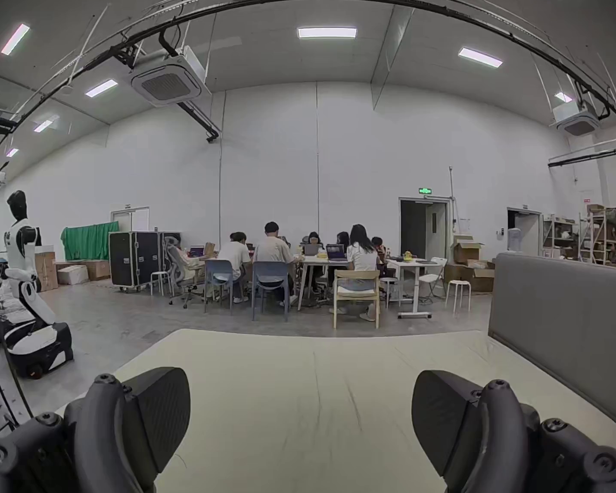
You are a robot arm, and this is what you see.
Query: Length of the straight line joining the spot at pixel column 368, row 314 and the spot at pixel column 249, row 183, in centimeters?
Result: ~461.3 cm
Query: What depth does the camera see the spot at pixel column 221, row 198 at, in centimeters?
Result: 621.9 cm or so.
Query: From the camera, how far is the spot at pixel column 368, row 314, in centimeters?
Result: About 317.5 cm from the camera.
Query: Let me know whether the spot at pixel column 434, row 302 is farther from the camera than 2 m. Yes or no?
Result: Yes
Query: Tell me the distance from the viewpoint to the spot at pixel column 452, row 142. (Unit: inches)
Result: Its depth is about 232.1 in.
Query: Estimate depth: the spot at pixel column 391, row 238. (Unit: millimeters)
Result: 6076 mm or so.
